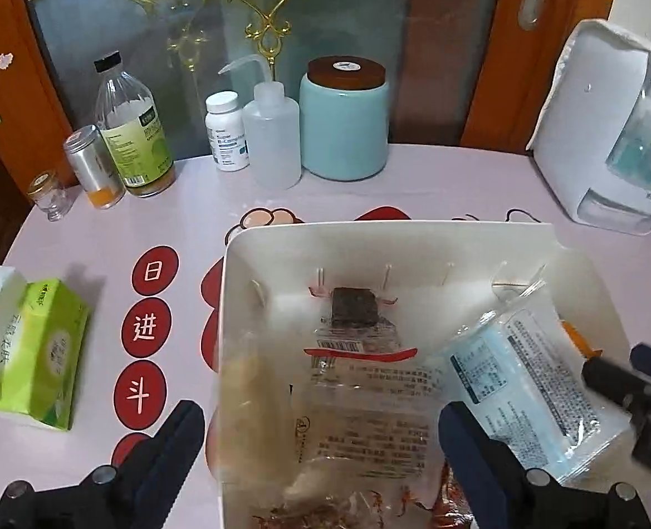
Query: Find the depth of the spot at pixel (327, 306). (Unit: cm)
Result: approximately 28.5 centimeters
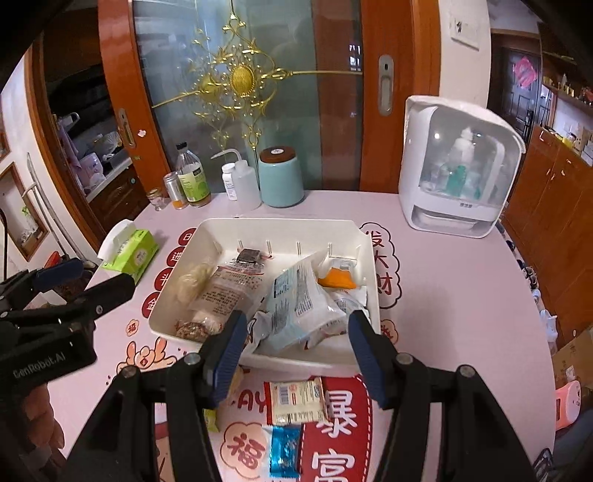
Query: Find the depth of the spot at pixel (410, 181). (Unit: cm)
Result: approximately 42.2 centimeters
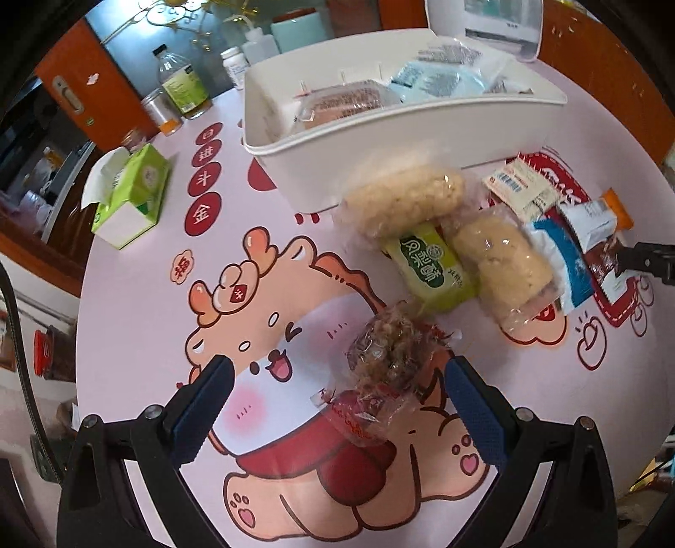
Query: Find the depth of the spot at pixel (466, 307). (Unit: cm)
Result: approximately 16.9 centimeters
